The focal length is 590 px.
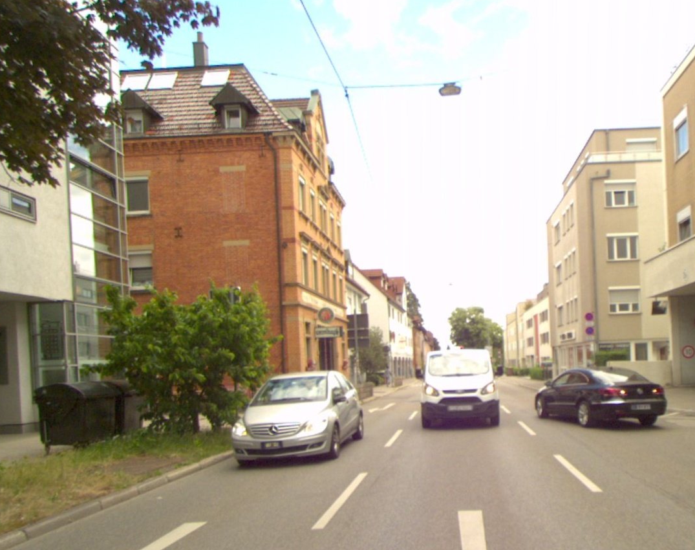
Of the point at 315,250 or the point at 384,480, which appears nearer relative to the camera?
the point at 384,480

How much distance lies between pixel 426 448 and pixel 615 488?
4.78m

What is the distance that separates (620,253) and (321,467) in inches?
1157

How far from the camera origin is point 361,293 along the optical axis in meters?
53.6

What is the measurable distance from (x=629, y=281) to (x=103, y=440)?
2537 centimetres

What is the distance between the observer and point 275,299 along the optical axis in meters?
25.7

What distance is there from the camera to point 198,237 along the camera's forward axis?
26.7 metres

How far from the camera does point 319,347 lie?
28.2m

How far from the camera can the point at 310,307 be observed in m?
26.6

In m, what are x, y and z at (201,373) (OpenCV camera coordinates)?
(-2.87, 2.05, 12.53)

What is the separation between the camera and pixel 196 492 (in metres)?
8.95

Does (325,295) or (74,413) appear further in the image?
(325,295)

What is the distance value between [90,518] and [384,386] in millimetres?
38142

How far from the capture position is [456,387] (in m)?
13.7

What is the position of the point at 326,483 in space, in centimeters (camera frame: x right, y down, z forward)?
(-30, 313, 867)

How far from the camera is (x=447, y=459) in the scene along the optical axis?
9981mm

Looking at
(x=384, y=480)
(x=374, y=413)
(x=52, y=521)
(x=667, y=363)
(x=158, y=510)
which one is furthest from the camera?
(x=667, y=363)

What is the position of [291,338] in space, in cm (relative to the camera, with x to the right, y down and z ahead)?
(-217, 273, 2538)

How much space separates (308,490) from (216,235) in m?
19.4

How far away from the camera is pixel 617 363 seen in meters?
23.9

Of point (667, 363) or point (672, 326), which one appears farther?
point (672, 326)

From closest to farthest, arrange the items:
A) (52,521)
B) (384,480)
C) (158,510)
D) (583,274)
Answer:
(52,521)
(158,510)
(384,480)
(583,274)

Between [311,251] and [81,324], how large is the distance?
1038cm
